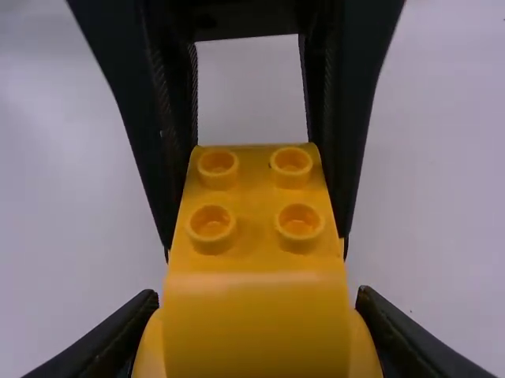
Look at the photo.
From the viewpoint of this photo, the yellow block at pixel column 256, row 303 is 0.054 metres away.
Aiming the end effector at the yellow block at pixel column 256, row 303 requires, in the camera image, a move up.
